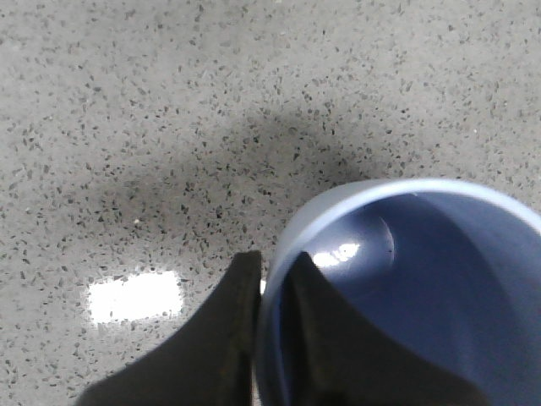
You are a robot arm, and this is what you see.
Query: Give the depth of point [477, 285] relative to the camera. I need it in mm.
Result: 141 millimeters
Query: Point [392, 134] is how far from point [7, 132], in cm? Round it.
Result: 17 centimeters
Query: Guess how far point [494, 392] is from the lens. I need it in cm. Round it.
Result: 13 centimeters
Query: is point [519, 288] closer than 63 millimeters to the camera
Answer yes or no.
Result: No
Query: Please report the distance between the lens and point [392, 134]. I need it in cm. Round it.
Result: 20 centimeters
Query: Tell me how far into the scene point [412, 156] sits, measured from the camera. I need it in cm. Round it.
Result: 20 centimeters
